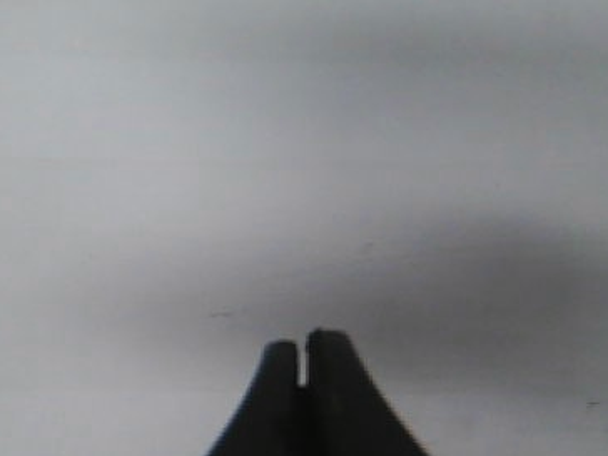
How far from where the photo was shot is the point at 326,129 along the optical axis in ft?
0.807

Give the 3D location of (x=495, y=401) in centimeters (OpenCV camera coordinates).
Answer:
(6.1, 5.5, 26.7)

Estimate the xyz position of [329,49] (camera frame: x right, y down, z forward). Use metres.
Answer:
(0.008, -0.053, 0.241)

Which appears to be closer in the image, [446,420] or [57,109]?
[57,109]

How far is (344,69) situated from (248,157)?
0.129ft

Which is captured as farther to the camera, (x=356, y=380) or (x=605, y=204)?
(x=605, y=204)

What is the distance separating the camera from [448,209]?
0.254m

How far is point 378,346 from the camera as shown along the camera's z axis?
26.0 centimetres

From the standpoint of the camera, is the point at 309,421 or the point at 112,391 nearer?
the point at 309,421

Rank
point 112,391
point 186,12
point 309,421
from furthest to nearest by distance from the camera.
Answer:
point 112,391, point 186,12, point 309,421

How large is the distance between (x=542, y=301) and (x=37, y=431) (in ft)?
0.530

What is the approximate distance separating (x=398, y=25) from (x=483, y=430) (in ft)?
0.428

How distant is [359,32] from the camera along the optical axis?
9.50 inches

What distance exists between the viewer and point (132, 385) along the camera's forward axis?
0.257m

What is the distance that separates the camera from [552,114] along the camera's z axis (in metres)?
0.251

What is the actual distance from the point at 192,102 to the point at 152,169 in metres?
0.023

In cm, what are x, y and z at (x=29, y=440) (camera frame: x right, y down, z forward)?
(-8.4, 6.5, 25.8)

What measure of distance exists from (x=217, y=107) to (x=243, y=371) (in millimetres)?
82

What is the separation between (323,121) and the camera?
0.805ft

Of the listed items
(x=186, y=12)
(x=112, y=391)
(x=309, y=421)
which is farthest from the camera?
(x=112, y=391)

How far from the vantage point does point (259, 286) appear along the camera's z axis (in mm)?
254

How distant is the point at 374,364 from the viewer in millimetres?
262

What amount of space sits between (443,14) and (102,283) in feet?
0.427
